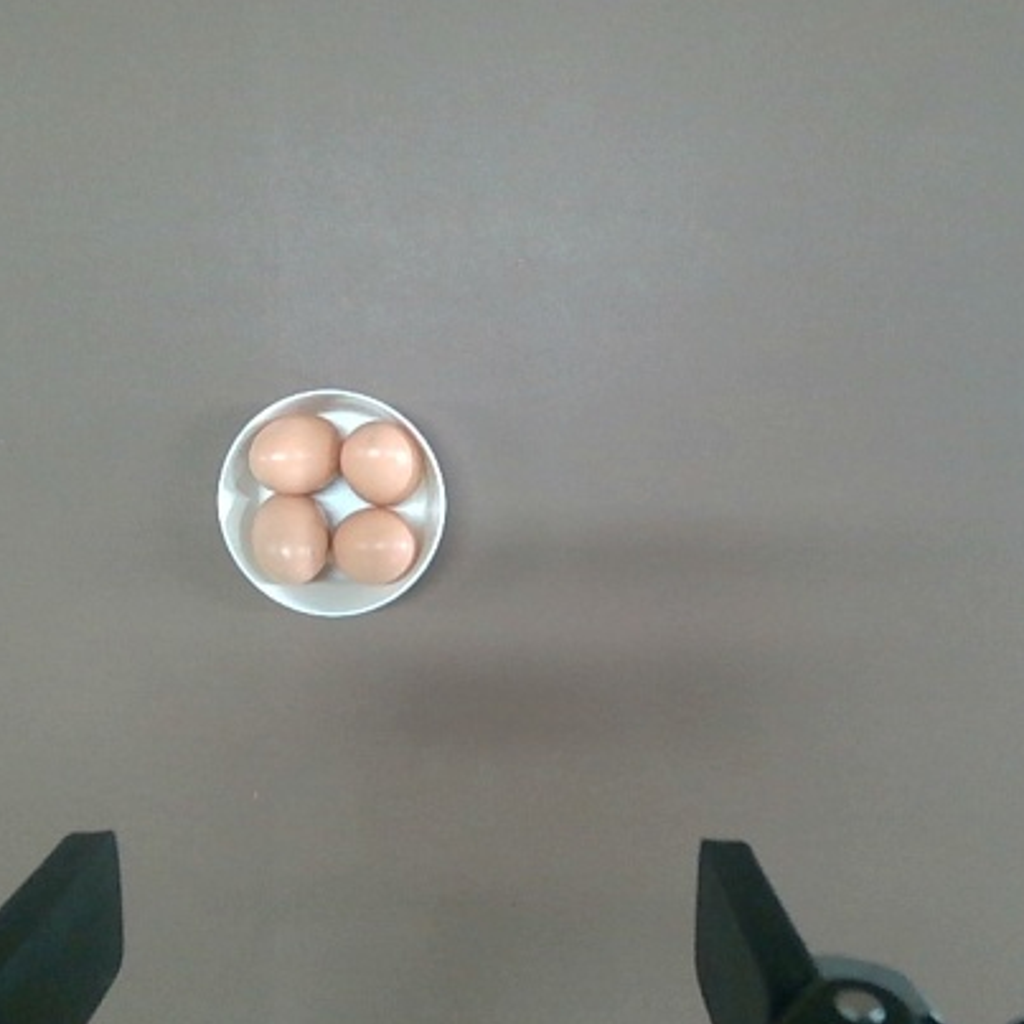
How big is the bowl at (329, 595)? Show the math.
Real size ≈ 12.0 cm
Edge pixels: (331, 390), (331, 616)
Size in pixels = 616 - 390 = 226 px
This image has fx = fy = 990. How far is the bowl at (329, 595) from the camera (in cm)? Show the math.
Depth = focal length × real size / size in pixels = 990 × 12.0 / 226 = 52.6 cm
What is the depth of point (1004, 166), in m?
0.525
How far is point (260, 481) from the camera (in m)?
0.515
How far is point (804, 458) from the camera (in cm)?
55.0
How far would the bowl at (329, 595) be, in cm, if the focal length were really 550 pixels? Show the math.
Depth = focal length × real size / size in pixels = 550 × 12.0 / 226 = 29.2 cm
